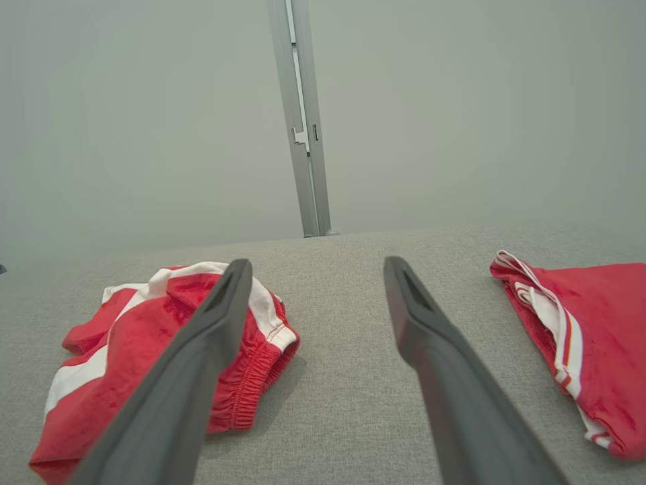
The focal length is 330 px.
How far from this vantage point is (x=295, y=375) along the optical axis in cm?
27.1

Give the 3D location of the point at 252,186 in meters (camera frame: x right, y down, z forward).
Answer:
(-0.149, -0.117, 0.684)

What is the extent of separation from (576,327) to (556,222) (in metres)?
0.285

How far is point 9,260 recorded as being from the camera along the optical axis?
2.801 ft

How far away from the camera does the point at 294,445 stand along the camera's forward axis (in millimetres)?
221

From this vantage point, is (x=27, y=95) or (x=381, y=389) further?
(x=27, y=95)

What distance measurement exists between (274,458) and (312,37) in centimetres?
60.5

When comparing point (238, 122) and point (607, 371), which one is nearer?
point (607, 371)

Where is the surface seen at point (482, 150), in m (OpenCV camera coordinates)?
(0.289, -0.166, 0.611)

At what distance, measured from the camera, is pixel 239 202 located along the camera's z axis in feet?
2.306

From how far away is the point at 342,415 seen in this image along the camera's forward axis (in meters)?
0.238

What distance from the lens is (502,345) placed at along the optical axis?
0.284 meters

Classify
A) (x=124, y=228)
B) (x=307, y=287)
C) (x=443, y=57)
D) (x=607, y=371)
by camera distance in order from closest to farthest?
(x=607, y=371) → (x=307, y=287) → (x=443, y=57) → (x=124, y=228)

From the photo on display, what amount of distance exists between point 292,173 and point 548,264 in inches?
17.84

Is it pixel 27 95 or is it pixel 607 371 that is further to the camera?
pixel 27 95

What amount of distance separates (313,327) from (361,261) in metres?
0.133

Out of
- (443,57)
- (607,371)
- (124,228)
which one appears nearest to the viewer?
(607,371)

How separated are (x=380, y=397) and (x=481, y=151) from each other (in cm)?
51.9

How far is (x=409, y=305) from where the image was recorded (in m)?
0.089

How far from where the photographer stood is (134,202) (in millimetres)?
735

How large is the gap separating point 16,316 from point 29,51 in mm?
565

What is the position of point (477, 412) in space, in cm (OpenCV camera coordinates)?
(2.9, 3.2, 6.3)

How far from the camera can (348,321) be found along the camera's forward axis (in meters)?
0.324
